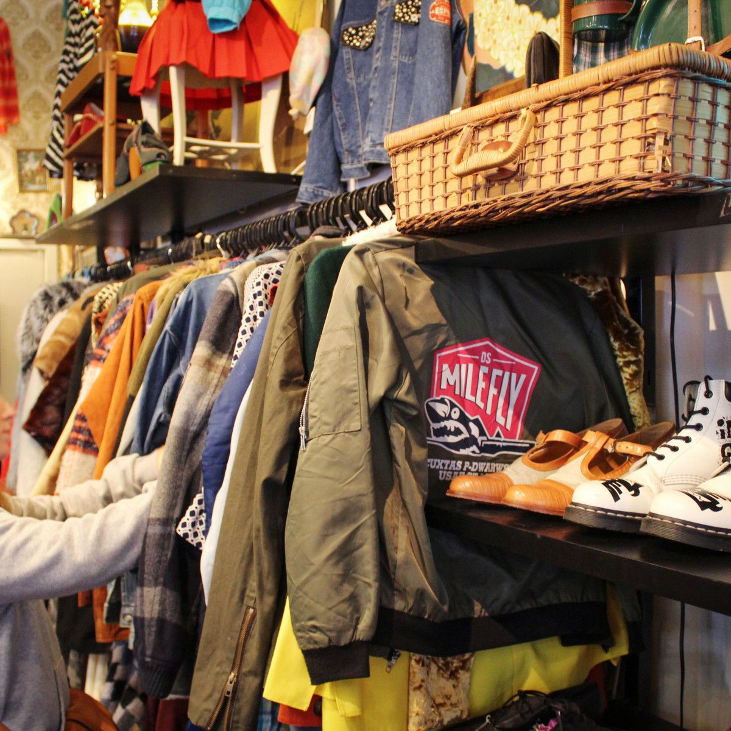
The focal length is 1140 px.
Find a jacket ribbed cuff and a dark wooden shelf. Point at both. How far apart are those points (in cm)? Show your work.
Jacket ribbed cuff: pixel (337, 663), depth ≈ 159.8 cm
Dark wooden shelf: pixel (167, 204), depth ≈ 295.5 cm
Offset in the image plane ≈ 95.7 cm
Depth offset = 295.5 - 159.8 = 135.7 cm
Total distance = sqrt(offset in the image plane^2 + depth offset^2) = sqrt(95.7^2 + 135.7^2) = 166.1 cm
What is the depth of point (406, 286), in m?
1.739
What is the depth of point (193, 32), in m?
2.704
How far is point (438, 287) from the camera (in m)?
1.768
